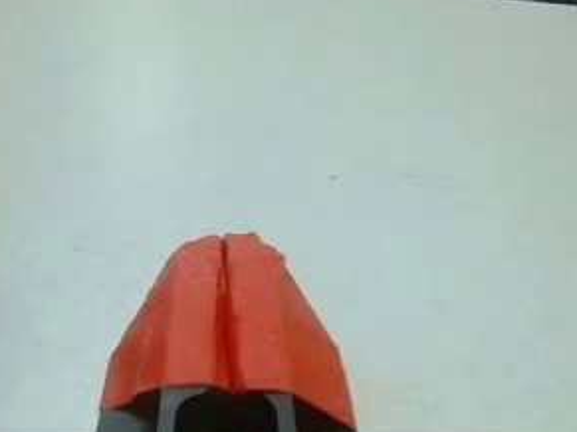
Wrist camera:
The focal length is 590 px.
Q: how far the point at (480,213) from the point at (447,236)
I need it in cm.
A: 2.7 cm
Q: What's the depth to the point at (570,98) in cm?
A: 38.5 cm
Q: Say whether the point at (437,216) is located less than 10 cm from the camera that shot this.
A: no
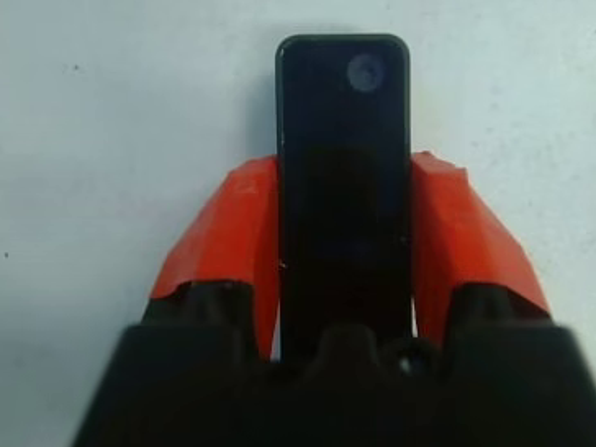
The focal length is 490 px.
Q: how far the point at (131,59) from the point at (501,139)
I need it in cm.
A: 8.8 cm
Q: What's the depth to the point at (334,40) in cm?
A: 10.3 cm
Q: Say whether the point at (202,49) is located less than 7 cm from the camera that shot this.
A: no
